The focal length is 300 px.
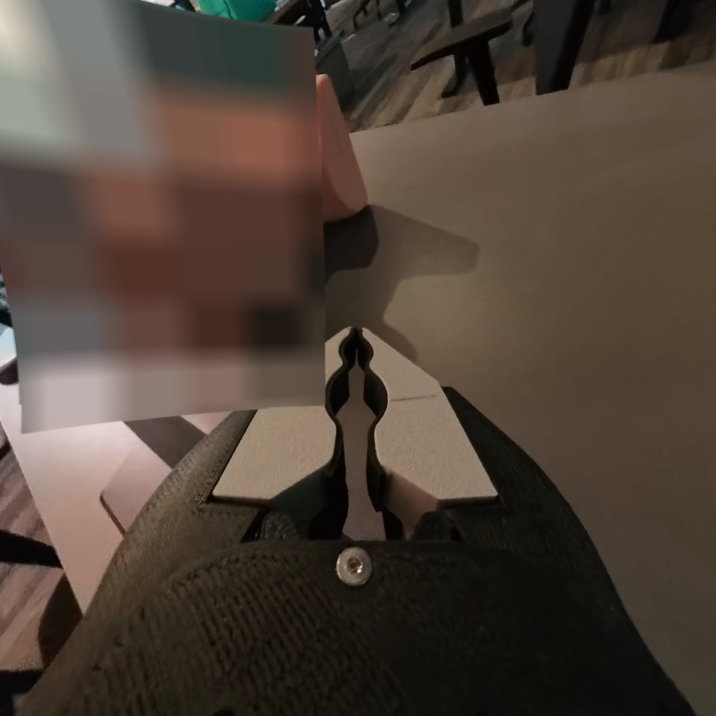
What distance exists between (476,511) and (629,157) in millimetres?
405

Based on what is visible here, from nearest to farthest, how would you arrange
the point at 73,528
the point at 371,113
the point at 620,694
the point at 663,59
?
the point at 620,694, the point at 73,528, the point at 663,59, the point at 371,113

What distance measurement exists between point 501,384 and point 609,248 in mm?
154

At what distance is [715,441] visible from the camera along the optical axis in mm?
174

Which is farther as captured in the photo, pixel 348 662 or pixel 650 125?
pixel 650 125

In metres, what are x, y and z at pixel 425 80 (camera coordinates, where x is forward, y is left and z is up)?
(2.215, -0.496, 2.047)

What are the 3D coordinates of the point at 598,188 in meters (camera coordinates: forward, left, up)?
(0.291, -0.233, 0.164)

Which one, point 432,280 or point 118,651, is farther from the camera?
point 432,280

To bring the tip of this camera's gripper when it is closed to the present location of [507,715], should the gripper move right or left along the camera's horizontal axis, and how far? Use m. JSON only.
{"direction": "right", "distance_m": 0.019}

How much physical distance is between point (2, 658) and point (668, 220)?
220.6 centimetres

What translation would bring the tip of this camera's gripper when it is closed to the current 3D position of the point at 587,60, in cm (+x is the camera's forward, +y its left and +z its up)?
(139.8, -118.7, 152.0)

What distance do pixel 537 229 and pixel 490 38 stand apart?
2.550ft

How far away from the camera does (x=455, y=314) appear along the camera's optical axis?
28.3 centimetres

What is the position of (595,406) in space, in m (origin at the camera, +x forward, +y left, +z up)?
(0.205, -0.162, -0.033)

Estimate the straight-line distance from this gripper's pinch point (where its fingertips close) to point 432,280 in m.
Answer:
0.192

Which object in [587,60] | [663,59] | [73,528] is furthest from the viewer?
[587,60]

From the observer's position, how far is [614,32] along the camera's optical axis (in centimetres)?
157.9

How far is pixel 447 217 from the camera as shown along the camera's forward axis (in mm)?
353

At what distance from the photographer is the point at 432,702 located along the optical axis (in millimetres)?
38

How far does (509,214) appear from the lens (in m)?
0.317

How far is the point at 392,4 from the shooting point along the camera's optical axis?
361.5cm

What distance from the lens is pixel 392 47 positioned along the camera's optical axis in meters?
2.858

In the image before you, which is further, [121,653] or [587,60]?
[587,60]

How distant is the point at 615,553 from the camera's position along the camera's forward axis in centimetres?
16.7

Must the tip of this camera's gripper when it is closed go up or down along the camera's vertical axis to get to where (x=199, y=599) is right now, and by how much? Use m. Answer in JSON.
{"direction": "down", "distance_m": 0.051}

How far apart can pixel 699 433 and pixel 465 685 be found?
234 millimetres

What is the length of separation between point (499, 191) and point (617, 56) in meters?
2.043
